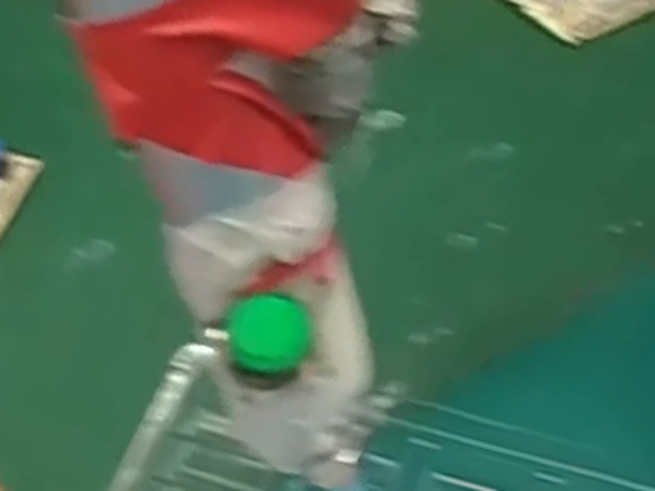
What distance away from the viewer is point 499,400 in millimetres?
423

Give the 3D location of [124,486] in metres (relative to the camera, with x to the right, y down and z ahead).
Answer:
(-0.065, 0.078, 0.357)

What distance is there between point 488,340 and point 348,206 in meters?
0.10

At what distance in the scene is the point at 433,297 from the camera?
47.7cm

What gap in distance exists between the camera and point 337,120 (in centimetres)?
21.5

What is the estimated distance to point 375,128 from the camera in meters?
0.55

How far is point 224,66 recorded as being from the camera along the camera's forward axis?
0.19 meters

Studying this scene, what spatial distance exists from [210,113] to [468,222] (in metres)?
0.33

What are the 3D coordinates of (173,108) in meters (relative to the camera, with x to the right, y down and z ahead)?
(-0.026, -0.023, 0.190)

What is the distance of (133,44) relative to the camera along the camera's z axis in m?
0.18

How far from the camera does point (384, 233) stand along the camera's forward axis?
504mm

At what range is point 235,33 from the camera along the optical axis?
0.603ft

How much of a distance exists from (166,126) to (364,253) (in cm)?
30.8

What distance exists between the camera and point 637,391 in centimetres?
41.8

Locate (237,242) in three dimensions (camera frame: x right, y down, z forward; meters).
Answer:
(-0.017, 0.000, 0.211)

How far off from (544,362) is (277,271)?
0.24m
